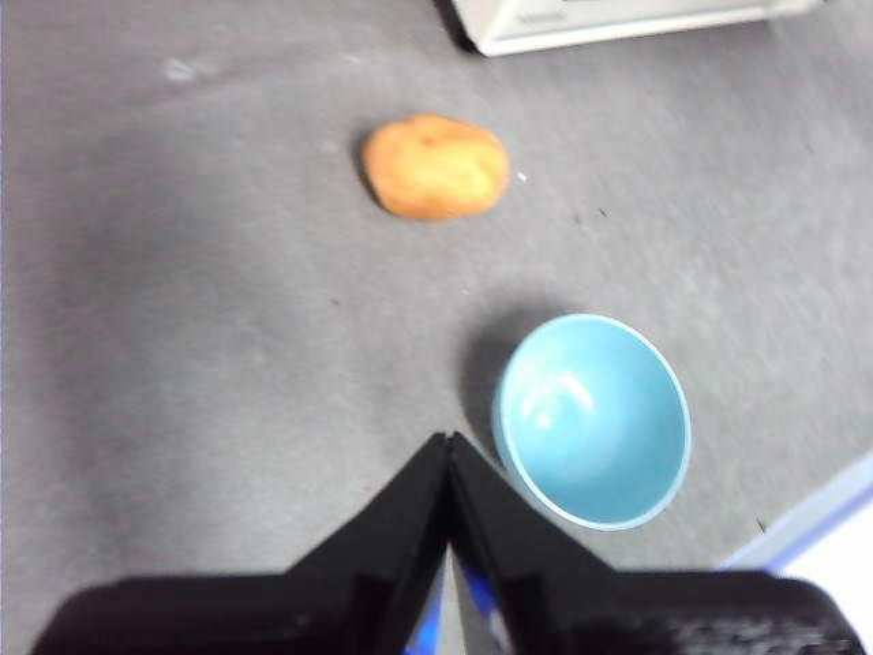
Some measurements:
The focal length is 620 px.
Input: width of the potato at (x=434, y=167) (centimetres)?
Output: About 6.2 cm, judging by the image.
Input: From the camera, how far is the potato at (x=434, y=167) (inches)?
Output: Around 14.4 in.
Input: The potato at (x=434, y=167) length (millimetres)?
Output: It's about 91 mm long.
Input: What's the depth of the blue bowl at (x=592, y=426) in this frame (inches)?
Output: Somewhere near 15.6 in.
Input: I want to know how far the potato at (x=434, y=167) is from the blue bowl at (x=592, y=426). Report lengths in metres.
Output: About 0.190 m.
